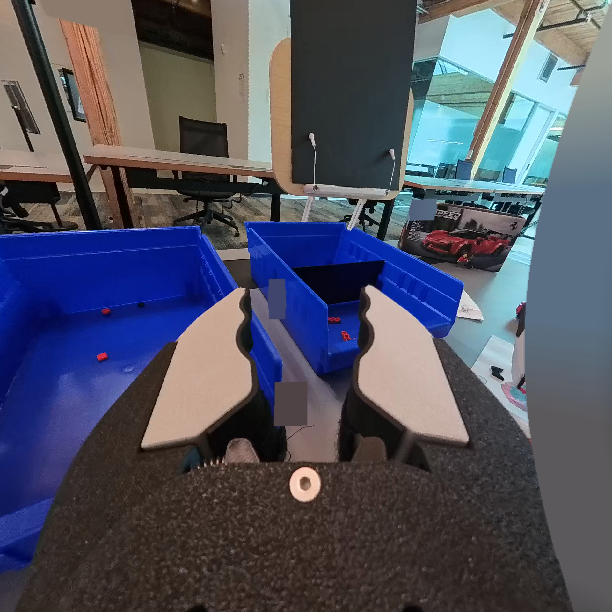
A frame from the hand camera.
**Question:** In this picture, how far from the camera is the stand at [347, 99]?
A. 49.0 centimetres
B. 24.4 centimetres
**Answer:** A

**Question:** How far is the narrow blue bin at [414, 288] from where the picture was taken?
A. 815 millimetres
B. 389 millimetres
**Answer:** B

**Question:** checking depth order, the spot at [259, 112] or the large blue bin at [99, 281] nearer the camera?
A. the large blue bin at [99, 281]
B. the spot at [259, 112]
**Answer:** A

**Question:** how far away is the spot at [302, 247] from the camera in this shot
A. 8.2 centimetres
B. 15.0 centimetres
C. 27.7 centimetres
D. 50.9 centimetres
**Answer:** D

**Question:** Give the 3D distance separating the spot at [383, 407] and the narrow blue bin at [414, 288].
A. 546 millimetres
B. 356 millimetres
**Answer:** B

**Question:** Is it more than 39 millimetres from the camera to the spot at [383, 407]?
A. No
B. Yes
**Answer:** B

